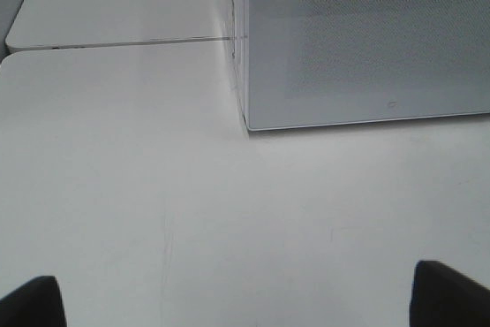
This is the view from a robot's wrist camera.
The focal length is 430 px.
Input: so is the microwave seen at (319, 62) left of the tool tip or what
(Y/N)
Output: N
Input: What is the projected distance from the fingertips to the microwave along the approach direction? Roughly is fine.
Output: Looks like 39 cm.
